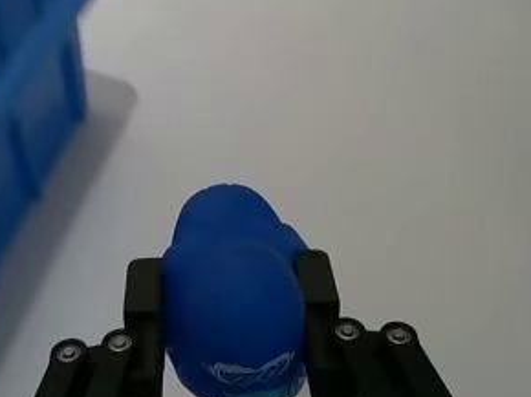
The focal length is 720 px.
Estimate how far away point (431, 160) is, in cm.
31.6
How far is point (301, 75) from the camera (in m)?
0.354
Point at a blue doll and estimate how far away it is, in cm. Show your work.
Position in the image: (233, 304)
Edges: (163, 299), (304, 299)
Apparent size = 304 − 163 = 141 px
True size ≈ 3.1 cm
Distance from the camera = focal length × true size / apparent size = 720 × 3.1 / 141 = 15.8 cm
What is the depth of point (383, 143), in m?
0.323
